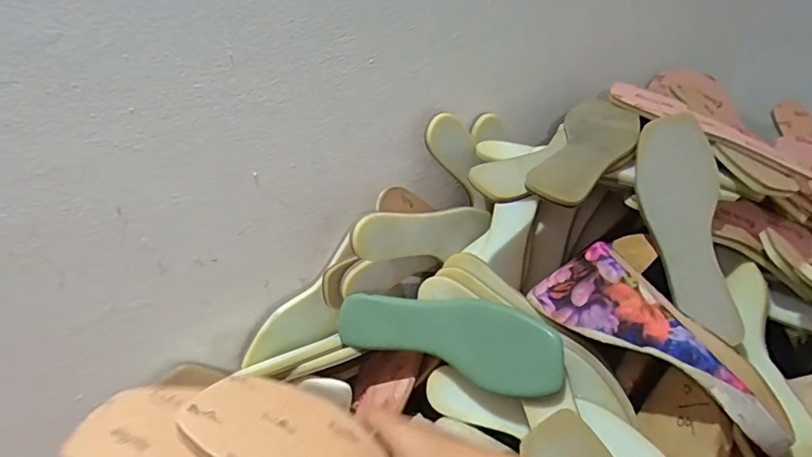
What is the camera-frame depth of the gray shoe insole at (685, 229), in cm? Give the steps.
Edges: (681, 113), (719, 337)
Actual size parallel to the image plane ≈ 23.5 cm
Size in pixels = √((719 - 681)² + (337 - 113)²) = 227 px
Focal length ≈ 520 px
Depth = focal length × actual size / size in pixels = 520 × 23.5 / 227 = 53.8 cm
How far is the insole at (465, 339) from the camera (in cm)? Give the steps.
Edges: (342, 302), (564, 372)
Actual size parallel to the image plane ≈ 23.4 cm
Size in pixels = √((564 - 342)² + (372 - 302)²) = 233 px
Depth = focal length × actual size / size in pixels = 520 × 23.4 / 233 = 52.2 cm
